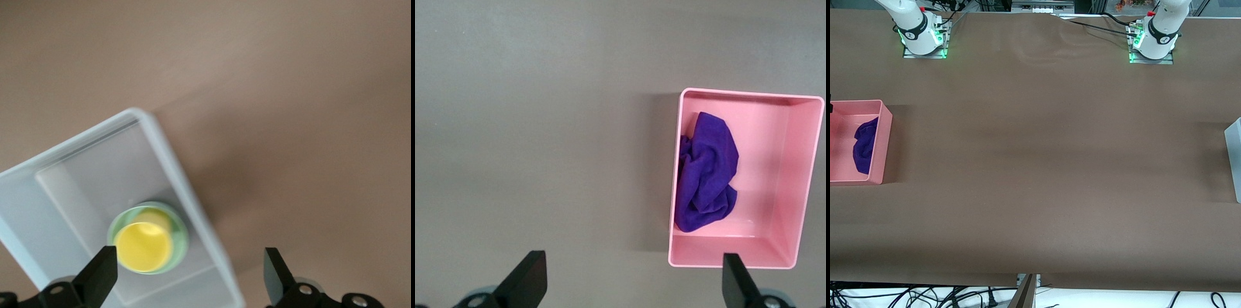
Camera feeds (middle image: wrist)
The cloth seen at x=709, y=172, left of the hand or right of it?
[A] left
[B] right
B
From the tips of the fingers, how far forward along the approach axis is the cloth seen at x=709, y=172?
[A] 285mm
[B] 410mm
B
